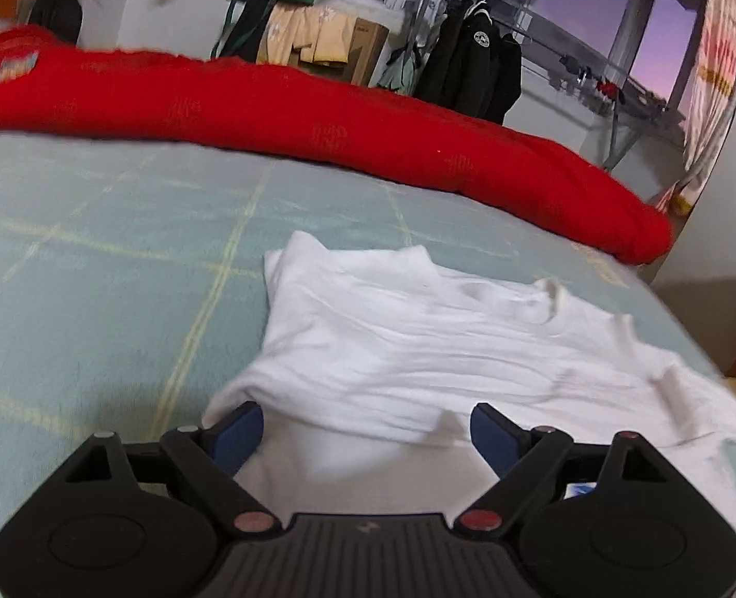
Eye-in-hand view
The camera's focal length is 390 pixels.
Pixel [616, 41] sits 68.7 in from the camera.
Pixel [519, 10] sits 65.2 in from the camera.
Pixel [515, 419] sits 7.3 in from the camera.
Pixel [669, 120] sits 55.4 in from the camera.
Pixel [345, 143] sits 18.4 in from the camera.
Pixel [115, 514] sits 1.9 in from the camera.
